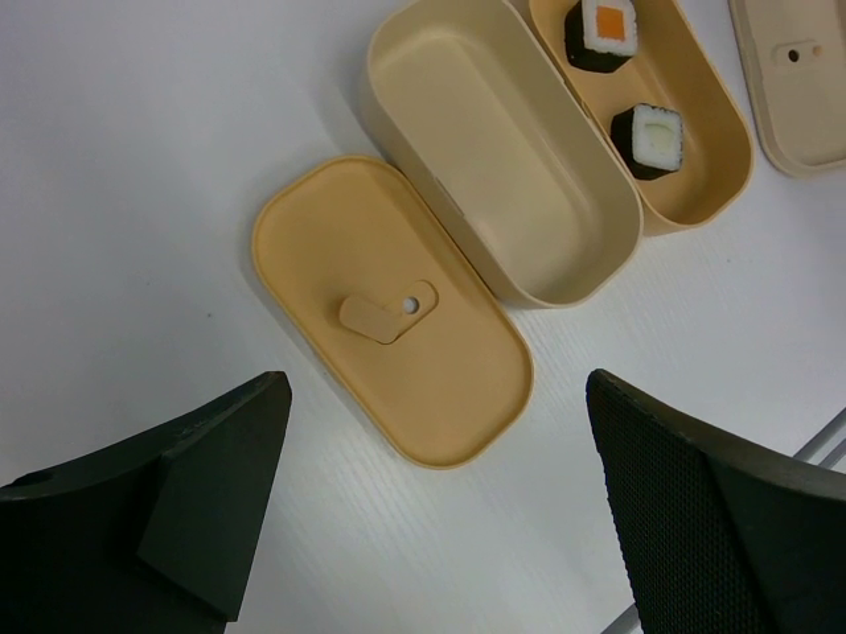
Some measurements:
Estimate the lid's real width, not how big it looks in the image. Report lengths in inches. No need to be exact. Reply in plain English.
That'd be about 4 inches.
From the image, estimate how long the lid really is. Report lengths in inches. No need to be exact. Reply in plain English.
close to 7 inches
